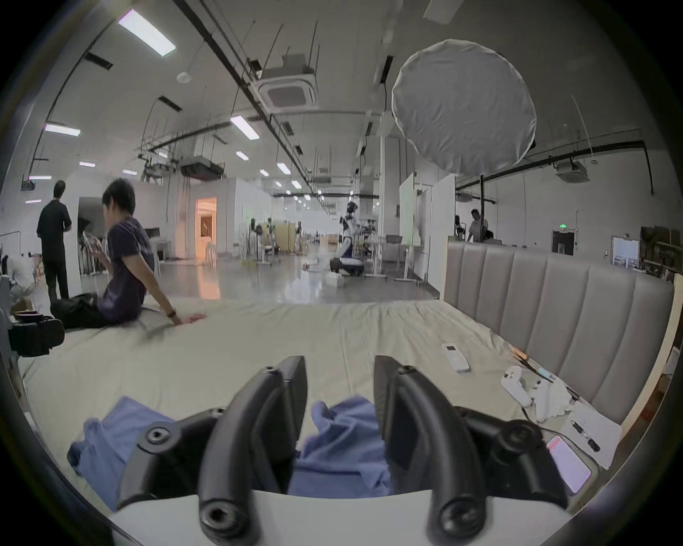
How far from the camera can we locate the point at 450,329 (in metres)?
0.721

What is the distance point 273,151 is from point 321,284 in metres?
5.974

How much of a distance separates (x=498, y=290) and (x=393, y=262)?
16.684 ft

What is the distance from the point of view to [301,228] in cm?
670.1

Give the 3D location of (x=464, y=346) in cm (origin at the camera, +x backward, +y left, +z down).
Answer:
(-59.1, -42.7, 25.3)

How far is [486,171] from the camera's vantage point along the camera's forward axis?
89.3 centimetres

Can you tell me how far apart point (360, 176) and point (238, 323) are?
7.212 meters

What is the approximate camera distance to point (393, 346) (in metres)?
0.635

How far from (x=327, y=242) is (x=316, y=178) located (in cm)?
253.5

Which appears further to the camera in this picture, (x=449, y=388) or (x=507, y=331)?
(x=507, y=331)

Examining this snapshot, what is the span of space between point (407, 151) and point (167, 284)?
739.6 cm

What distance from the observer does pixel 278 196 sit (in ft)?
22.166

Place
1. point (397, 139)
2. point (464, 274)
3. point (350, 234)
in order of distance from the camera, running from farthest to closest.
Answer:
point (397, 139) → point (350, 234) → point (464, 274)

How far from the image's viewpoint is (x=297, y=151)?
6596 millimetres

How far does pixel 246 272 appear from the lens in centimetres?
441.4

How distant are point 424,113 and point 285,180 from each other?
23.149 feet

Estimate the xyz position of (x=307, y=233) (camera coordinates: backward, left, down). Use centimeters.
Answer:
(-686.2, 118.8, -140.1)

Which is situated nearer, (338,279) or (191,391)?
(191,391)

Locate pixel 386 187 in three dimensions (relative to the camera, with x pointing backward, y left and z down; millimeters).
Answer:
(-5639, -1333, -2569)

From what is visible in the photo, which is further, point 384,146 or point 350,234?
point 384,146

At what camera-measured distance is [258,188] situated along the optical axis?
6707mm

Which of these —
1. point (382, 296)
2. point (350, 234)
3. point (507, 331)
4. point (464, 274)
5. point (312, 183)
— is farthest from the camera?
point (312, 183)

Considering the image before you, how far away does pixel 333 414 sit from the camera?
35.2 cm
